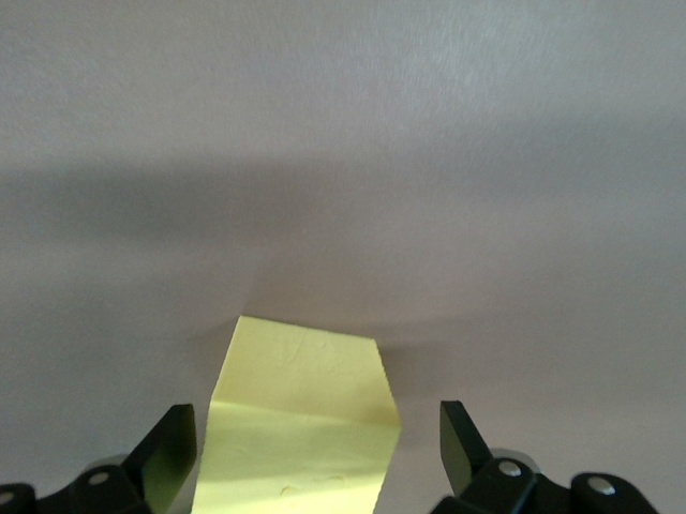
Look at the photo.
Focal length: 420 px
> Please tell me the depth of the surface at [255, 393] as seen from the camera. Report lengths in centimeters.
13.5cm
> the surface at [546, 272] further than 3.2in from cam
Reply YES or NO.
YES
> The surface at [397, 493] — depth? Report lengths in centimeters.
21.9cm
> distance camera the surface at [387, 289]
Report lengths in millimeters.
182mm
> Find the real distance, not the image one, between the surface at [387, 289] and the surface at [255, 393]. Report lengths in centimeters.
7.3cm
